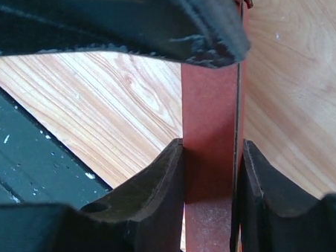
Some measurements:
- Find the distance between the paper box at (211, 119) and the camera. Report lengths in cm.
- 12cm
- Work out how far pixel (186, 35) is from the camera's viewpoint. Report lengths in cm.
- 5cm
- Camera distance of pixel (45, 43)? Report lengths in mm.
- 59mm
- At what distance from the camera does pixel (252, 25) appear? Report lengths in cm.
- 18cm
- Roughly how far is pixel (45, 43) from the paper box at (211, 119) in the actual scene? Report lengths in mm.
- 73mm
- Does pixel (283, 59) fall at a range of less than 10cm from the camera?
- No
